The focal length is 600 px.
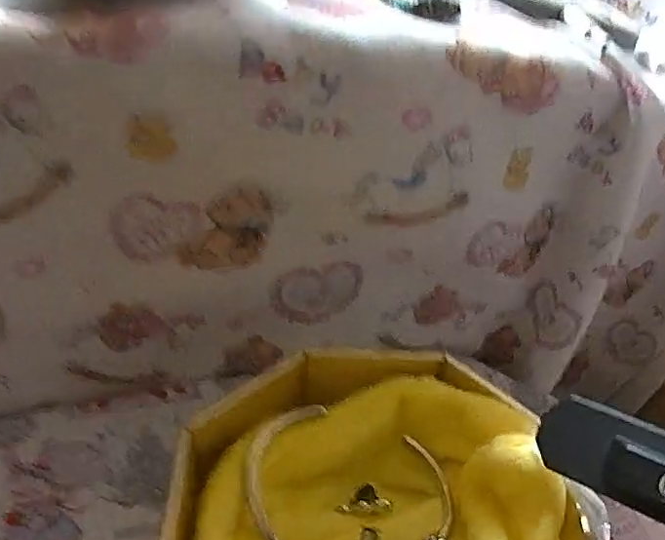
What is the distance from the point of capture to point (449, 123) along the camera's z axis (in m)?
0.19

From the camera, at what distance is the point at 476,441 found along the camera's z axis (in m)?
0.18

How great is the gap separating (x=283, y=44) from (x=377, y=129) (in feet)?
0.13

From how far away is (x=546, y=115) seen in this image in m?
0.20

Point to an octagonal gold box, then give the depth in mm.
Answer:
[380,535], 172 mm

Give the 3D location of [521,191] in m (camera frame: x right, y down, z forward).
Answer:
(0.073, -0.033, 0.226)

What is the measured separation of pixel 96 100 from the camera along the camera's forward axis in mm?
146

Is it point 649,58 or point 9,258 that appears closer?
point 9,258

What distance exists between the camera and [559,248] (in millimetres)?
258

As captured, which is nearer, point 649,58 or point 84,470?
point 84,470

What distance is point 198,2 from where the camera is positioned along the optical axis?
158mm

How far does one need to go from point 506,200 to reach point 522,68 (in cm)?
5.5

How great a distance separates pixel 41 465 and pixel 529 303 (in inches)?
8.93

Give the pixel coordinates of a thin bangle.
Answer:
(268, 486)

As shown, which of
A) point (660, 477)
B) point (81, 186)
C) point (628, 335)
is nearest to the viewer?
point (660, 477)

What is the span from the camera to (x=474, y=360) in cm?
29.5

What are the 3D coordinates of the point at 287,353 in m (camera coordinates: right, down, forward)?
(-0.019, 0.034, 0.245)

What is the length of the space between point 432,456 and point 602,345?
20.0cm

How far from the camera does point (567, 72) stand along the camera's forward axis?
197 millimetres
